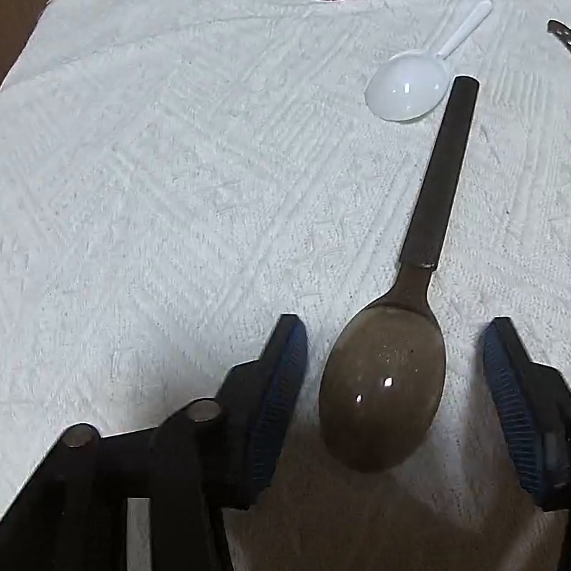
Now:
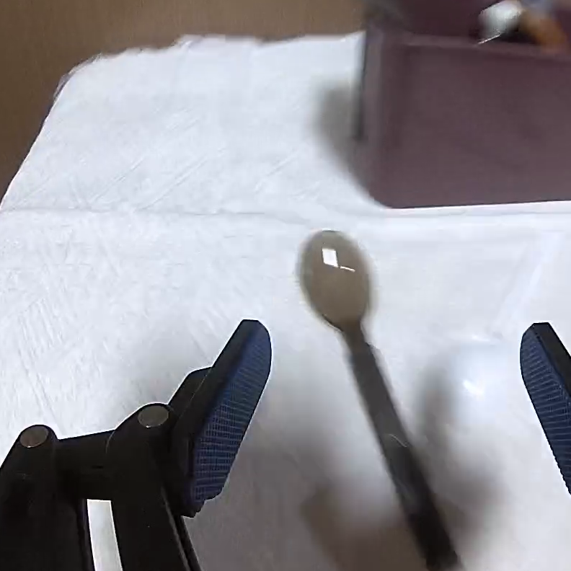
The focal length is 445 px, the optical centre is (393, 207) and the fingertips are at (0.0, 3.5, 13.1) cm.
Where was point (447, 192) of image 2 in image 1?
out of view
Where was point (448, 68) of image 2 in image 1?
out of view
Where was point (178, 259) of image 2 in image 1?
[151, 64]
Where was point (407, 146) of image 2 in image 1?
out of view
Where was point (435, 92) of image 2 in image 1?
out of view
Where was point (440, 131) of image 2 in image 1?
out of view
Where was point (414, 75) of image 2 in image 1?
out of view
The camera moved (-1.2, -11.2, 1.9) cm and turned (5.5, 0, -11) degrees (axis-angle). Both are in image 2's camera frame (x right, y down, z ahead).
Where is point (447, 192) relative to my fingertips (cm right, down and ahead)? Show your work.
Same point in image 1: out of view, so can't triangulate
Depth by eye ≈ 24.9 cm
Right of the camera = (x − centre x) × depth ÷ focal length = (447 − 393) × 24.9 ÷ 445 = 3.0 cm
Down from the camera = (y − centre y) × depth ÷ focal length = (192 − 207) × 24.9 ÷ 445 = -0.8 cm
Offset = (right, down, depth) − fingertips = (3.0, -0.8, 24.9) − (0.0, 3.5, 13.1) = (3.0, -4.3, 11.8) cm
Between the fingers? no
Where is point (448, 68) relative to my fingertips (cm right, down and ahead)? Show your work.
Same point in image 1: out of view, so can't triangulate
Depth by eye ≈ 18.9 cm
Right of the camera ≈ 2.5 cm
Down from the camera ≈ -6.1 cm
Offset = (right, down, depth) − fingertips = (2.5, -6.1, 18.9) − (0.0, 3.5, 13.1) = (2.5, -9.6, 5.8) cm
Between the fingers? no
